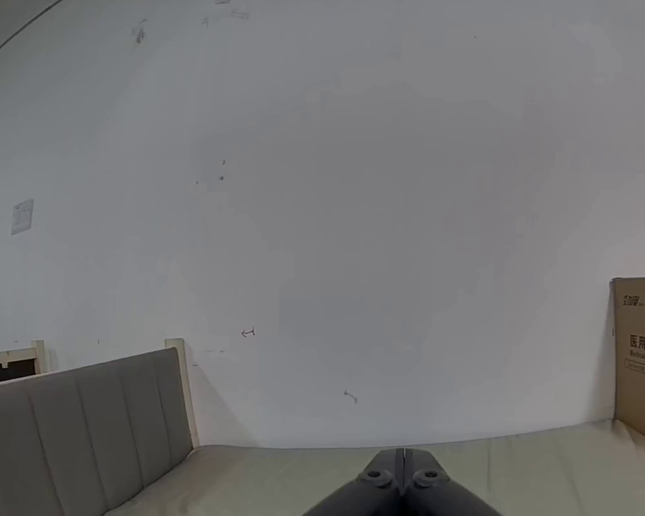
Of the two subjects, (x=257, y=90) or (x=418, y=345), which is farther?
(x=257, y=90)

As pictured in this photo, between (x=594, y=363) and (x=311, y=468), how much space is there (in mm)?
990

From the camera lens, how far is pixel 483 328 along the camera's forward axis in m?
1.034

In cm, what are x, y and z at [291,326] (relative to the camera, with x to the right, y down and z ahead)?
(-10.3, 22.1, 116.5)

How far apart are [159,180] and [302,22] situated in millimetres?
835

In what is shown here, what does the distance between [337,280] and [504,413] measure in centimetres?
70.1

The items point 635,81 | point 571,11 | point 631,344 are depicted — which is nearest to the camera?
point 631,344

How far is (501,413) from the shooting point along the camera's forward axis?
38.84 inches

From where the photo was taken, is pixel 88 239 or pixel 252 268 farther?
pixel 88 239

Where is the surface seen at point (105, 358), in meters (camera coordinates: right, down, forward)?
(-0.917, 0.377, 1.315)

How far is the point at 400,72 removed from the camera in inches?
46.83

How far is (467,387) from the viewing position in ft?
3.355

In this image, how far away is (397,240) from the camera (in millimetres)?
1123

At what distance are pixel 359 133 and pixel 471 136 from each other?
38.0 cm

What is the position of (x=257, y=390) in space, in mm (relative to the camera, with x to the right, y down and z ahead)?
(-233, 437, 1168)

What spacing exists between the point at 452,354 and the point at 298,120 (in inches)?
37.50

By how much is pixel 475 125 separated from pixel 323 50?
0.643m

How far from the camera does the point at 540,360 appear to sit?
98.0cm

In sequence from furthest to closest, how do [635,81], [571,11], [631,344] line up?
[571,11] → [635,81] → [631,344]

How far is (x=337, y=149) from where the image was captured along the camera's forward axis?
119.9 centimetres

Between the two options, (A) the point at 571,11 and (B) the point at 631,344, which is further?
(A) the point at 571,11

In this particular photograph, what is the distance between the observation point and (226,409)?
1.184 meters

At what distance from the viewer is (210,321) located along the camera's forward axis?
1.229m
